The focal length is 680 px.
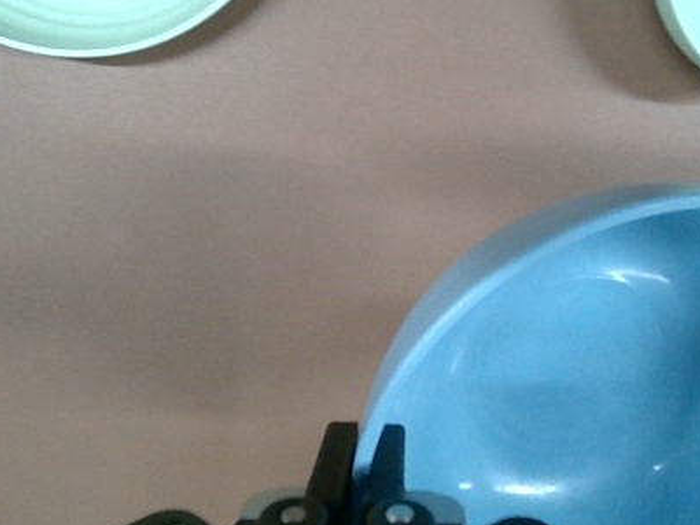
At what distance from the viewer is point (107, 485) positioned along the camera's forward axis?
37.9cm

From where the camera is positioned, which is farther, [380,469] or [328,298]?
[328,298]

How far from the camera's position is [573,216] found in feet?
0.424

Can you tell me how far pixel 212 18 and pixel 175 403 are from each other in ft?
0.645

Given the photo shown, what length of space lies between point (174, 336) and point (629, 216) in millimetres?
282

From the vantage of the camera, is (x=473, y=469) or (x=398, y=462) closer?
(x=398, y=462)

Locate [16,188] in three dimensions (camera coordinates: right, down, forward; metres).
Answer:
(-0.162, -0.037, 0.342)

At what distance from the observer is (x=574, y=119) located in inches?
13.10

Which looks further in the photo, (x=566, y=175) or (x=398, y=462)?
(x=566, y=175)

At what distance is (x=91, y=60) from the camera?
0.327 meters

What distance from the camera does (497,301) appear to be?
17.5 cm

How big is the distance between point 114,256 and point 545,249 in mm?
275

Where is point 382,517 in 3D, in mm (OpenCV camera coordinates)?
(6, 44, 120)

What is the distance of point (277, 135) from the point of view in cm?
33.5

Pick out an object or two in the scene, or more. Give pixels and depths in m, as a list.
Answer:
- bowl [681,399]: 0.186 m

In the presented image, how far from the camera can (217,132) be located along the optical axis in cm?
33.5

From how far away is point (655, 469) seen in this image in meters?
0.190

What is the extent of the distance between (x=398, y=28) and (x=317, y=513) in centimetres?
25.7
